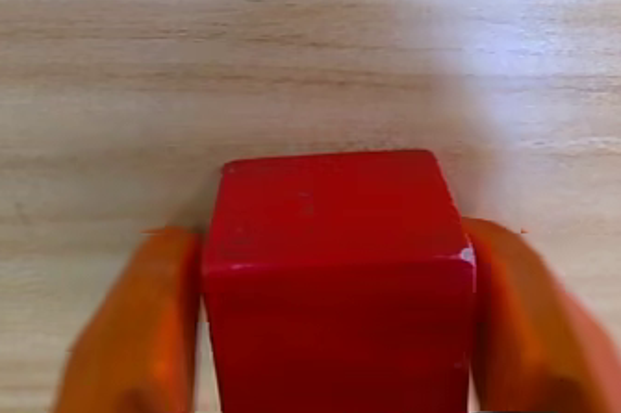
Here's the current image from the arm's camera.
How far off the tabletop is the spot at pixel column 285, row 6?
0 mm
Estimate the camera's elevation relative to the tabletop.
130 mm
